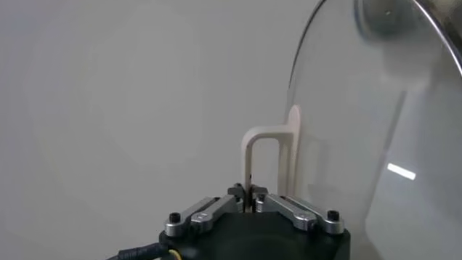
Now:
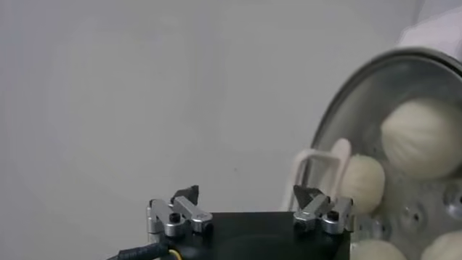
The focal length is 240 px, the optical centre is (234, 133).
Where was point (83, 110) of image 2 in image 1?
out of view
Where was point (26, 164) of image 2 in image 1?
[52, 34]
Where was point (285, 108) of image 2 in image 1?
out of view
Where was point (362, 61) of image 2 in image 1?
out of view
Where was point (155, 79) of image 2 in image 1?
out of view
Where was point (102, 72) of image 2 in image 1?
out of view
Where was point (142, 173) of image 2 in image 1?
[168, 31]
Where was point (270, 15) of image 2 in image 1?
out of view
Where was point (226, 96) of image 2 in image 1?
out of view
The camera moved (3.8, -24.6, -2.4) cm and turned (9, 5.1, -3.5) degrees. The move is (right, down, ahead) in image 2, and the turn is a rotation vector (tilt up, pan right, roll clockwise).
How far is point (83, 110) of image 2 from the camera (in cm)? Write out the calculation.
Same point in image 1: out of view, so can't triangulate
Depth by eye ≈ 55.0 cm
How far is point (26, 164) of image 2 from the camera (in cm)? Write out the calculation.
Same point in image 1: (52, 34)
Lens distortion: small
Without the rotation = (52, 34) rotated by (-9, -5.1, 3.5) degrees = (33, 59)
Parallax in y = 59 - 164 = -105 px
Pixels from centre = 59 - 133 = -74 px
Depth = (focal length * move down - pixels from centre * move ahead) / parallax = (240 * (-24.6) - (-74) * (-2.4)) / (-105) = (-5904 - 177.6) / (-105) = -6081.6 / (-105) = 57.9 cm
